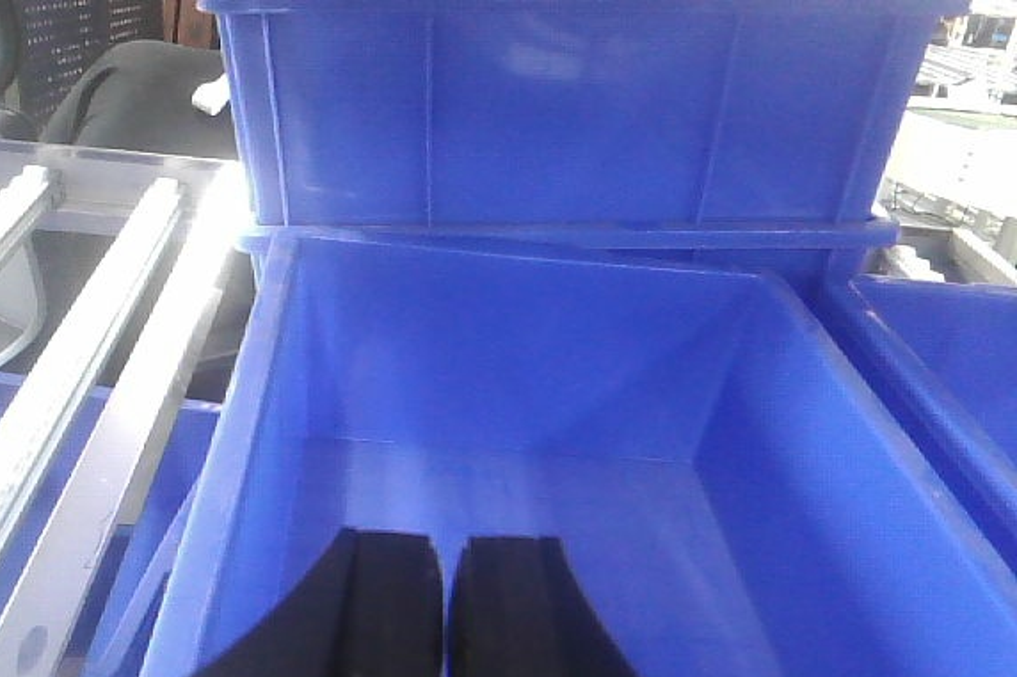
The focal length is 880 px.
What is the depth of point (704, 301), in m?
0.61
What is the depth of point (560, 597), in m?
0.10
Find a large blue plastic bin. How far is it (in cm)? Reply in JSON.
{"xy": [623, 114], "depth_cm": 56.3}
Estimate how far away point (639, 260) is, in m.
0.60
